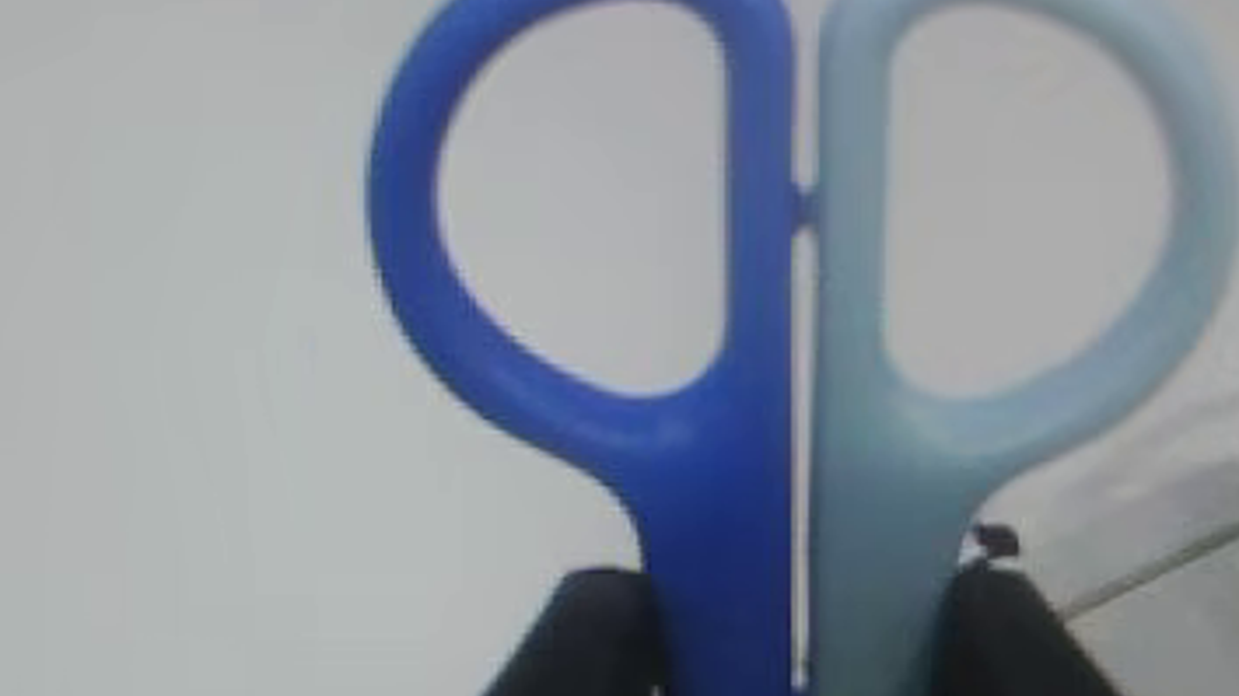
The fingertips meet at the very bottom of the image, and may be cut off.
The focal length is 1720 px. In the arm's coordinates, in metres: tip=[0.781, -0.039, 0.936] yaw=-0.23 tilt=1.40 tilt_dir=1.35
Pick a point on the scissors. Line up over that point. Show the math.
Scissors: at (694, 466)
Going straight down, the gripper lands at: (798, 691)
Error right in the image ≈ -0.007 m
Error up in the image ≈ -0.001 m
Image right, in the arm's axes = (cos(yaw), sin(yaw)) = (cos(-0.23), sin(-0.23)) = (0.974, -0.228)
Image up, in the arm's axes = (-sin(yaw), cos(yaw)) = (0.228, 0.974)
Move = error right · image right + error up · image up = -0.007 · (0.974, -0.228) + (-0.001) · (0.228, 0.974) = (-0.007, 0.001) m
Goal = tip + move = (0.781, -0.039) + (-0.007, 0.001) = (0.774, -0.038) m
Length of the move = √((-0.007)² + 0.001²) = 0.007 m
Lined up before moving (within 0.02 m)? 0.007 < 0.02, so yes
